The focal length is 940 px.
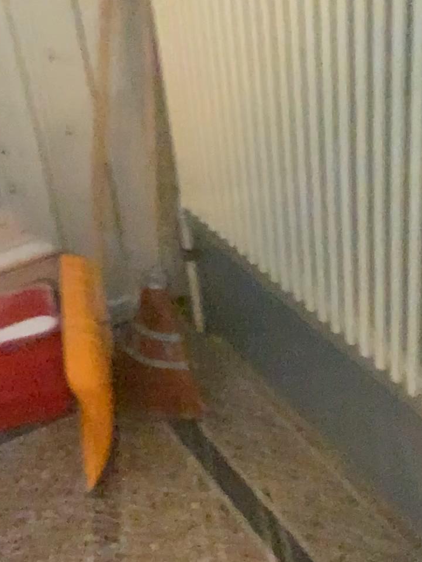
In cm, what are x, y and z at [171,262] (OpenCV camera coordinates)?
(-11, -5, 253)

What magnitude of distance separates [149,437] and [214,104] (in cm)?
83

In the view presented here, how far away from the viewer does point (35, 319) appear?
2327mm

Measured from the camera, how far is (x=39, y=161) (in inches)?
94.5

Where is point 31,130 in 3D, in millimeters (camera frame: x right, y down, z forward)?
(-441, -369, 2343)

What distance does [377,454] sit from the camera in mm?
1932

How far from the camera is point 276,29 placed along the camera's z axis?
1509 millimetres

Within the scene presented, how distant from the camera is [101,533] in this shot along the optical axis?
200cm

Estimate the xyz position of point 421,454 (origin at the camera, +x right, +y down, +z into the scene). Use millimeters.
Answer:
(388, 322, 1705)

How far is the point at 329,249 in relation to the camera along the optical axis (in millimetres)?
1671

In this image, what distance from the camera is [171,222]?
2.50 meters

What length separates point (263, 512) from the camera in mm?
2004

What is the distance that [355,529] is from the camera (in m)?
1.93
